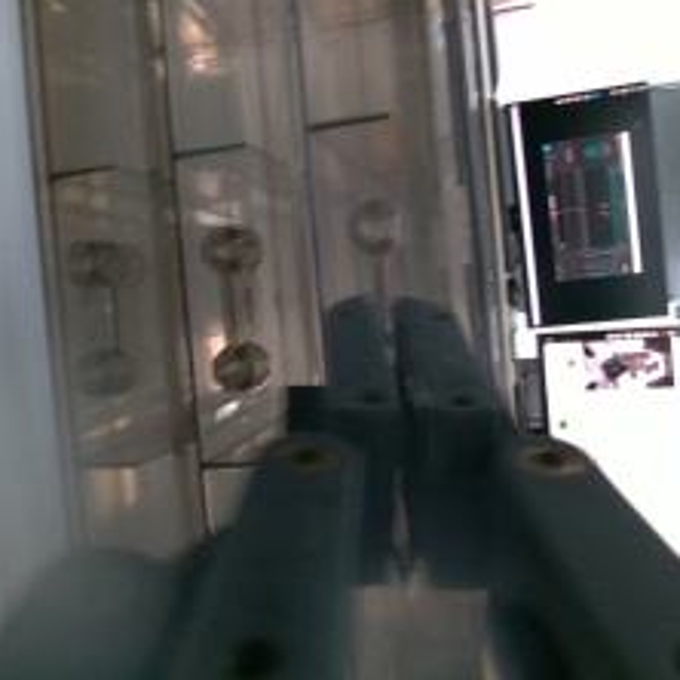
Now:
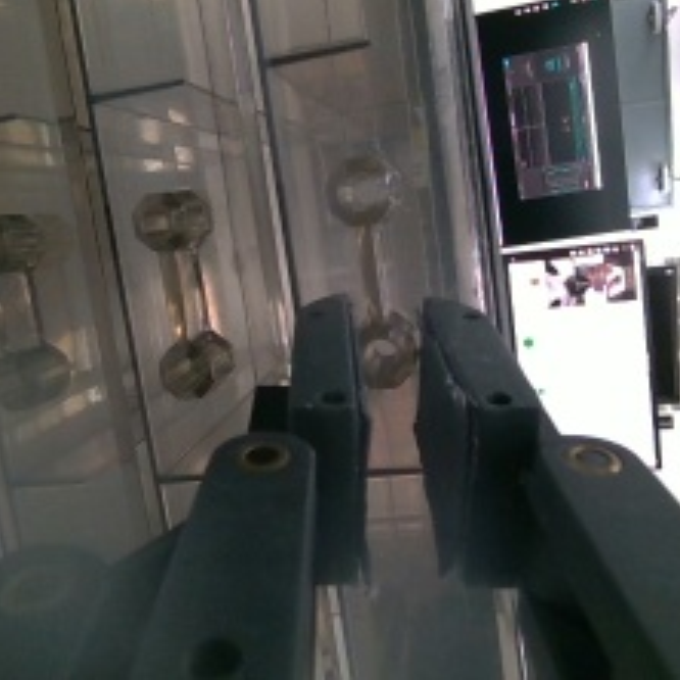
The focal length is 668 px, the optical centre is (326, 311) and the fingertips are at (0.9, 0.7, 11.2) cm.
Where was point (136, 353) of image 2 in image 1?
[193, 360]
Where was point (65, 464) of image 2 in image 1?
[127, 444]
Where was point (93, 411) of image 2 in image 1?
[154, 403]
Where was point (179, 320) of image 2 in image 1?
[230, 330]
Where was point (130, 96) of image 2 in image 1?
[203, 155]
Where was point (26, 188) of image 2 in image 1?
[116, 223]
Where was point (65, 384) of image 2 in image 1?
[134, 379]
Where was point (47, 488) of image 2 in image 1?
[109, 467]
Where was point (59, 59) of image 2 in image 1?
[152, 126]
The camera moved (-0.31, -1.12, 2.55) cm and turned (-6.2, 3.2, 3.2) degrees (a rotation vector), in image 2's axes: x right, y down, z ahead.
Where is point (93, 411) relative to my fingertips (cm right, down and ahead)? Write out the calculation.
Same point in image 1: (154, 403)
Lens distortion: small
With the camera's turn undone = (154, 403) rotated by (6.2, -3.2, -3.2) degrees = (119, 342)
Disparity in y = 342 - 411 = -69 px
Pixels from centre = 342 - 311 = 31 px
Depth = (focal length × move down - pixels from centre × move ahead) / disparity = (668 × (-1.12) - 31 × 2.55) / (-69) = (-748.16 - 79.05) / (-69) = -827.21 / (-69) = 12.0 cm
Right of the camera = (x - centre x) × depth / focal length = (93 - 326) × 12.0 / 668 = -4.2 cm
Down from the camera = (y - centre y) × depth / focal length = (411 - 311) × 12.0 / 668 = 1.8 cm
From the fingertips = (right, down, depth) - fingertips = (-4.2, 1.8, 12.0) - (0.9, 0.7, 11.2) = (-5.1, 1.1, 0.8) cm
Between the fingers? no
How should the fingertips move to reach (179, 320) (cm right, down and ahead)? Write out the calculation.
Same point in image 1: (230, 330)
Lens distortion: small
With the camera's turn undone = (230, 330) rotated by (6.2, -3.2, -3.2) degrees = (190, 264)
Disparity in y = 264 - 320 = -56 px
Pixels from centre = 264 - 311 = -47 px
Depth = (focal length × move down - pixels from centre × move ahead) / disparity = (668 × (-1.12) - (-47) × 2.55) / (-56) = (-748.16 - (-119.85)) / (-56) = -628.31 / (-56) = 11.2 cm
Right of the camera = (x - centre x) × depth / focal length = (179 - 326) × 11.2 / 668 = -2.5 cm
Down from the camera = (y - centre y) × depth / focal length = (320 - 311) × 11.2 / 668 = 0.2 cm
From the fingertips = (right, down, depth) - fingertips = (-2.5, 0.2, 11.2) - (0.9, 0.7, 11.2) = (-3.4, -0.5, 0.0) cm
Between the fingers? maybe
